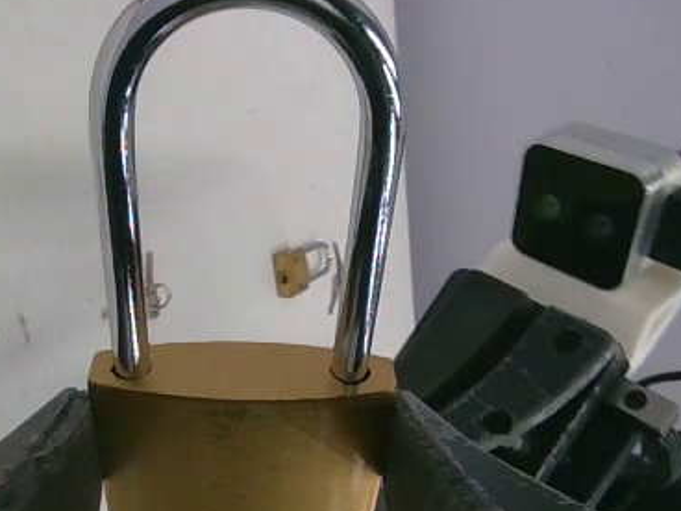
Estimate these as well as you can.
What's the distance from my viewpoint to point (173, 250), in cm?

39

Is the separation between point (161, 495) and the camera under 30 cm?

yep

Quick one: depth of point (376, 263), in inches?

5

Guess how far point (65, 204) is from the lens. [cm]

32

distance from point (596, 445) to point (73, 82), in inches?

10

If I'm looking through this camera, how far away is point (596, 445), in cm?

22

